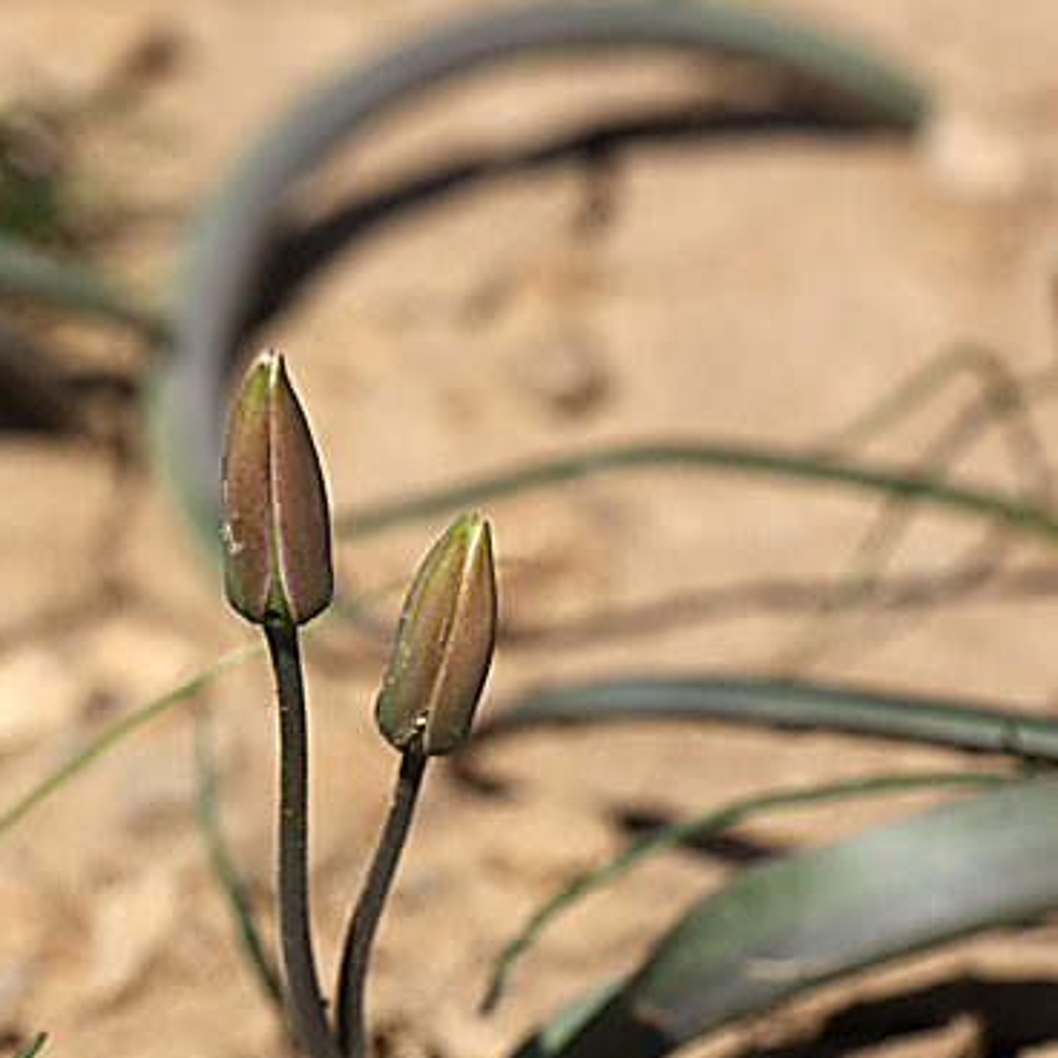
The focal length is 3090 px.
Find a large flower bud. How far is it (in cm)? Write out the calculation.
Position in the image: (274, 504)
Edge pixels: (265, 352), (283, 622)
Apparent size = sqrt((283 - 265)**2 + (622 - 352)**2) = 271 px
Actual size ~ 2.6 cm
Depth = focal length * actual size / apparent size = 3090 * 2.6 / 271 = 29.6 cm
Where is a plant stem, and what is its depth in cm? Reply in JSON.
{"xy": [300, 958], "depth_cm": 33.5}
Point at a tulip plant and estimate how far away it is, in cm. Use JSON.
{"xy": [406, 723], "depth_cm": 31.0}
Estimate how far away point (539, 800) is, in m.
0.48
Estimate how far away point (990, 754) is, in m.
0.38
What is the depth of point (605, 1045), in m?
0.38
